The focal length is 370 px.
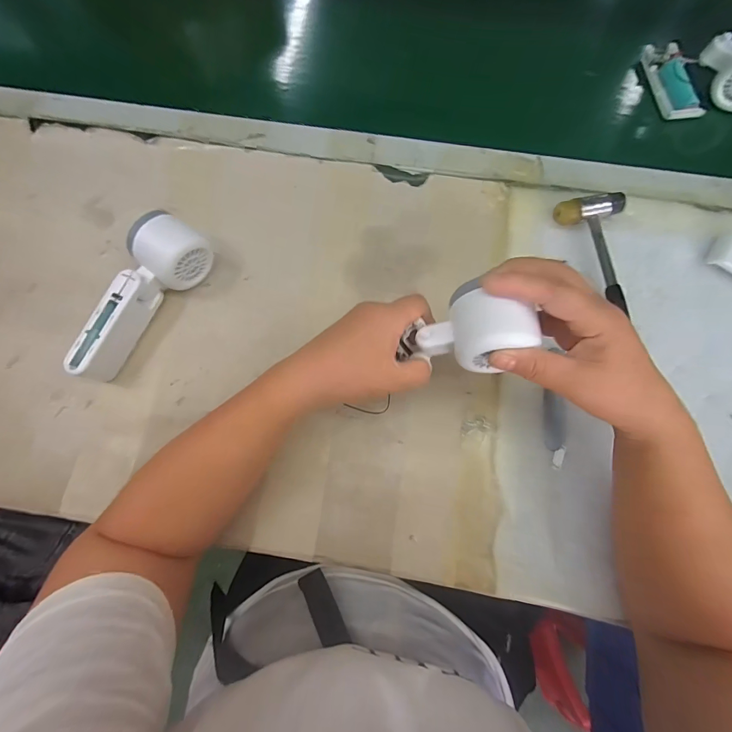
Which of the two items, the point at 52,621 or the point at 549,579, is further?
the point at 549,579

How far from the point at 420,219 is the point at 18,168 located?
43.9cm

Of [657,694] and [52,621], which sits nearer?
[52,621]

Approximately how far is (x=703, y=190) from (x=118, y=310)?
606mm

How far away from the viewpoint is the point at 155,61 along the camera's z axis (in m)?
0.798

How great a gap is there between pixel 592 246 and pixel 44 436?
1.836 feet

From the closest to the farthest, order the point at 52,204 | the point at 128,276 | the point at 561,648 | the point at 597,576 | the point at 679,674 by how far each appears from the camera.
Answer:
1. the point at 679,674
2. the point at 597,576
3. the point at 128,276
4. the point at 52,204
5. the point at 561,648

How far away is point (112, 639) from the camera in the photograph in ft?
0.650

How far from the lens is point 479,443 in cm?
33.8

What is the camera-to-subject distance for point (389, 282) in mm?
375

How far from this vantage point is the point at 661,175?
0.401 m

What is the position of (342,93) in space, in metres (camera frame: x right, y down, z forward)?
(-0.066, -0.778, 1.052)

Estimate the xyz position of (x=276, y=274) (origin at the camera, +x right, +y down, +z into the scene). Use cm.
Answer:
(-9.4, -9.5, 38.5)

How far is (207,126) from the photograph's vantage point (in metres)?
0.417

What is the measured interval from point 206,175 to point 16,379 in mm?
282

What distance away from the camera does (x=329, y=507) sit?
1.070ft

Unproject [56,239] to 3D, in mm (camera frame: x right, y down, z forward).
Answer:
(-327, -134, 389)

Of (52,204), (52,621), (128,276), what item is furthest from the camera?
(52,204)

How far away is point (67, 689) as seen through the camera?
0.172 meters

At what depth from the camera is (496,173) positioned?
398 millimetres

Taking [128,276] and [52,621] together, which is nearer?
[52,621]

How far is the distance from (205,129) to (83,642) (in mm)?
471

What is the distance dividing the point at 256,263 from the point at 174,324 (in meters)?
0.103
